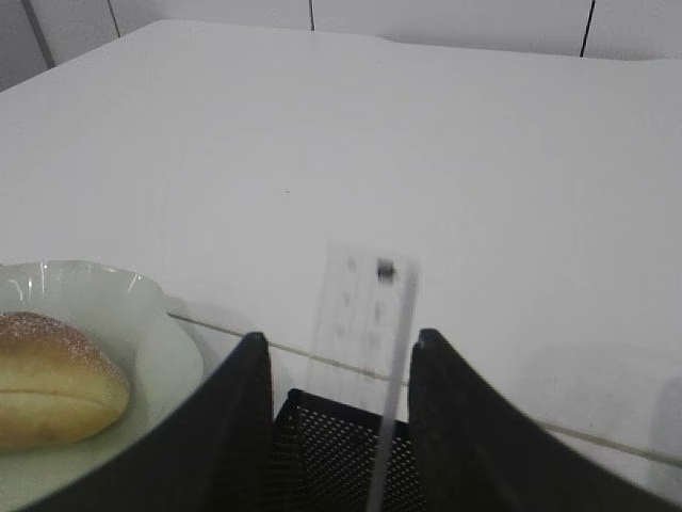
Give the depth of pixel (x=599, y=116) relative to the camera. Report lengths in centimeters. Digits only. 55.0
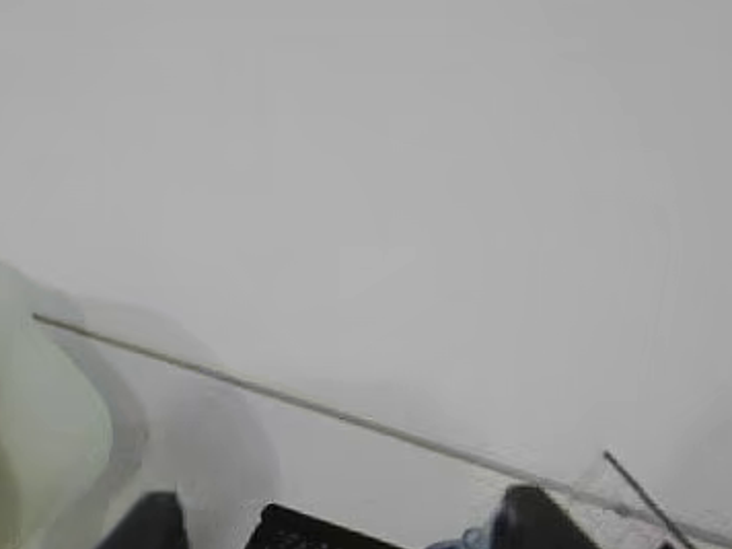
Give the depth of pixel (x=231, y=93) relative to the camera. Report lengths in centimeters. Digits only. 46.3
